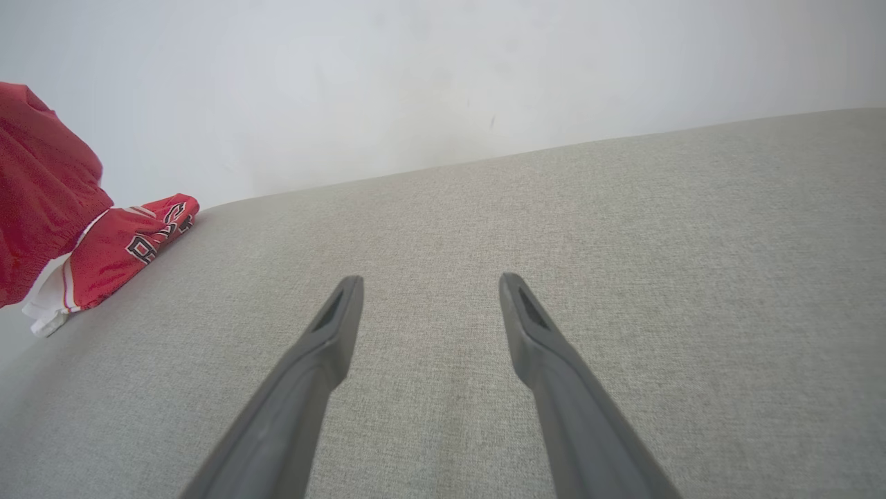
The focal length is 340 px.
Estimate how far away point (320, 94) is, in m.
0.608
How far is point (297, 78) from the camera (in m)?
0.599
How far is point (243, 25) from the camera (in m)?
0.557
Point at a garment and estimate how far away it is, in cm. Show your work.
Pixel: (124, 240)
Edge pixels: (85, 232), (126, 281)
Apparent size = √((126 − 85)² + (281 − 232)²) = 64 px
Actual size ≈ 7.7 cm
Depth = focal length × actual size ÷ apparent size = 340 × 7.7 ÷ 64 = 40.9 cm
